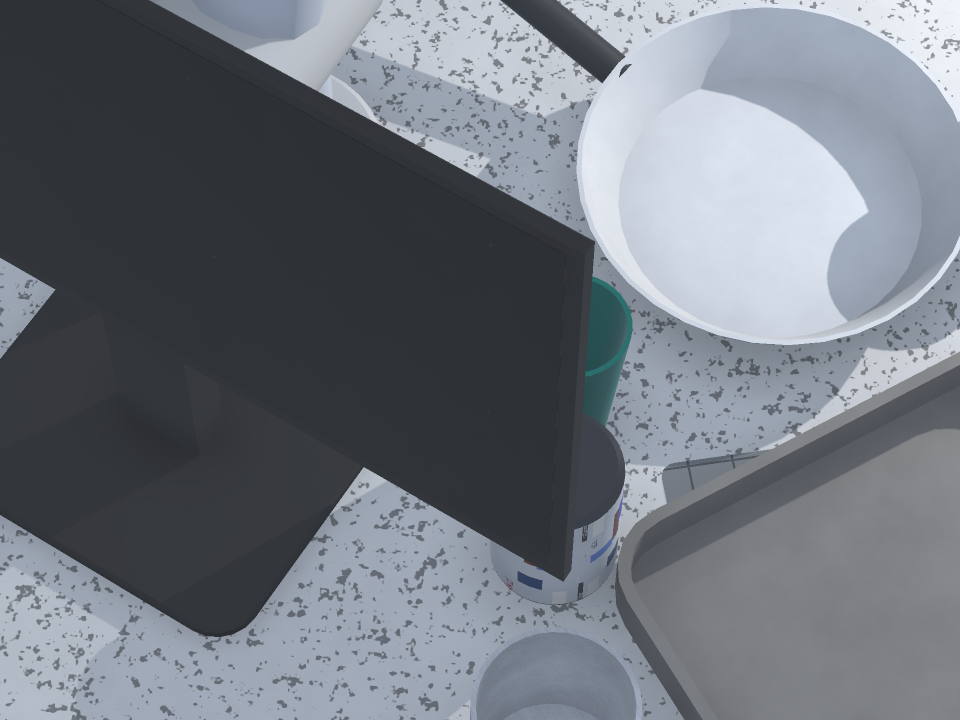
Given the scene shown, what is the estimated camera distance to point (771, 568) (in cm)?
175.6

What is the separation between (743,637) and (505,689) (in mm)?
152

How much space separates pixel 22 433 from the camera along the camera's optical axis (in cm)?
178.7

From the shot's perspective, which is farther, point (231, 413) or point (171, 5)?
point (231, 413)

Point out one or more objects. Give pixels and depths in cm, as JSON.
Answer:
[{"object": "pan", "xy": [766, 169], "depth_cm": 188.0}]

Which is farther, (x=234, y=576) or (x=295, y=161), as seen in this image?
(x=234, y=576)

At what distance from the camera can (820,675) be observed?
172.5cm

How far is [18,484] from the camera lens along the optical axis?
1.77 meters

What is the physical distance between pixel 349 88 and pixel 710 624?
0.40 metres

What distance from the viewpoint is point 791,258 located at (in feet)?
6.07

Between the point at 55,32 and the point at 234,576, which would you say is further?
the point at 234,576

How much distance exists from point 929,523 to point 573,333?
0.48 metres

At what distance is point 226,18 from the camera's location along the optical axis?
1.65m

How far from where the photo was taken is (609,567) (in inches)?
68.52

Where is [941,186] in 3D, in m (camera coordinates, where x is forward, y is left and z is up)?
(1.855, -0.281, 0.105)

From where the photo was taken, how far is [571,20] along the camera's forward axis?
6.148 feet

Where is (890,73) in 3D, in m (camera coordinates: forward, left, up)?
(1.882, -0.253, 0.177)

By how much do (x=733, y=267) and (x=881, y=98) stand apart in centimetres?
14.9
